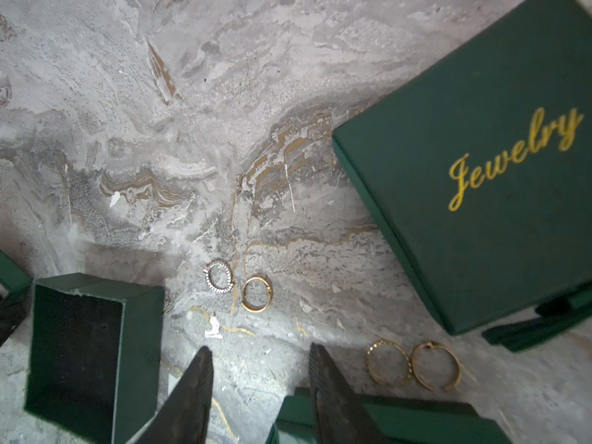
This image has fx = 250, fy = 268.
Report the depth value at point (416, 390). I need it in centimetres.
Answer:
13.2 cm
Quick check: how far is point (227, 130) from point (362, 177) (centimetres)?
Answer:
9.8 cm
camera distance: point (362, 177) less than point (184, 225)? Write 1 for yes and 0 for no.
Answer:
1
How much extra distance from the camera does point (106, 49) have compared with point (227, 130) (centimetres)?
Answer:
2.6 cm
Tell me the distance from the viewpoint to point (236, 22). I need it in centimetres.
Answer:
16.1 cm
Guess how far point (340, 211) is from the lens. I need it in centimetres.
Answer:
14.3 cm
